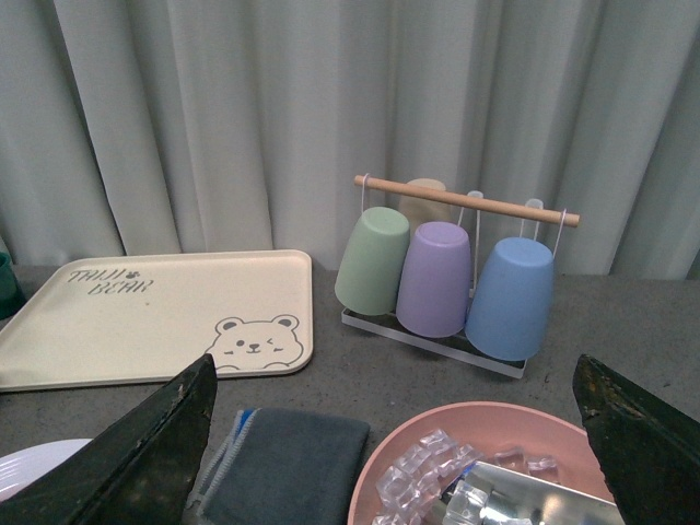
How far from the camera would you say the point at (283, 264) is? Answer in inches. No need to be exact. roughly 27 in
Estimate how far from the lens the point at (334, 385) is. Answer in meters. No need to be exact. roughly 0.48 m
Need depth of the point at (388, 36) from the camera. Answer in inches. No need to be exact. roughly 21 in
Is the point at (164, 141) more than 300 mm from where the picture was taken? yes
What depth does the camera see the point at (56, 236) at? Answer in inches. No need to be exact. roughly 26 in
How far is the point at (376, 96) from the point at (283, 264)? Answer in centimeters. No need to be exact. roughly 29 cm
